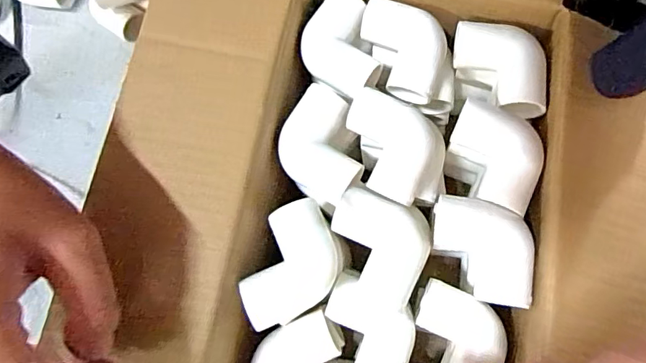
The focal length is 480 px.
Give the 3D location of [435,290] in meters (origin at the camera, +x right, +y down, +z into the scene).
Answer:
(0.067, 0.065, 0.287)

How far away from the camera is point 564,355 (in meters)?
0.228

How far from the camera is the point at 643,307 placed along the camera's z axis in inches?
9.69

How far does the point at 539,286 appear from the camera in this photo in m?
0.245

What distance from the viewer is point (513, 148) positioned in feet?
0.868

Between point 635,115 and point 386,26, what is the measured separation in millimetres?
158

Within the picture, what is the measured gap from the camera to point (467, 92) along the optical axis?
13.42 inches

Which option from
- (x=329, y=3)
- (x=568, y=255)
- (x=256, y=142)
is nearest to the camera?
(x=568, y=255)

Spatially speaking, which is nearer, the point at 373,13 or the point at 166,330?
the point at 166,330

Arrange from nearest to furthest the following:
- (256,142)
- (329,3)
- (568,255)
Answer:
(568,255) < (256,142) < (329,3)

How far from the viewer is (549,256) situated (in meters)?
0.238

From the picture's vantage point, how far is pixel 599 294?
0.782 feet

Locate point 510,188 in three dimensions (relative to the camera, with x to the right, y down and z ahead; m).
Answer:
(0.107, 0.004, 0.266)

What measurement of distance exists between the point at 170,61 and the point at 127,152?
57mm

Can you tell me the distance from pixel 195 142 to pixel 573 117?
0.207 metres

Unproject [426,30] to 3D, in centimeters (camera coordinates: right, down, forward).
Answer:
(6.3, -9.3, 28.5)

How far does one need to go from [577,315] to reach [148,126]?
0.244 meters

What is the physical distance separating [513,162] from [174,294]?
0.639 ft

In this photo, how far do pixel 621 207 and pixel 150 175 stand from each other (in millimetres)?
254

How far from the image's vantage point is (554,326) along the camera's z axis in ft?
0.755

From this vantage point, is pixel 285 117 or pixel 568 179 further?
pixel 285 117

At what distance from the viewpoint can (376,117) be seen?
28.0cm
